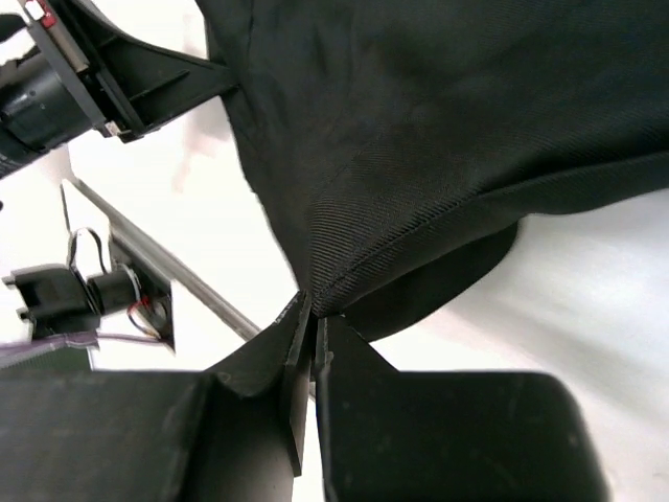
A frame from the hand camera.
As for pixel 51,20 and pixel 484,454, the farther away is pixel 51,20.
In this image, the depth of pixel 575,154 is roughly 0.143 m.
Seen from the camera, pixel 216,303 lies at a depth of 0.460 m.
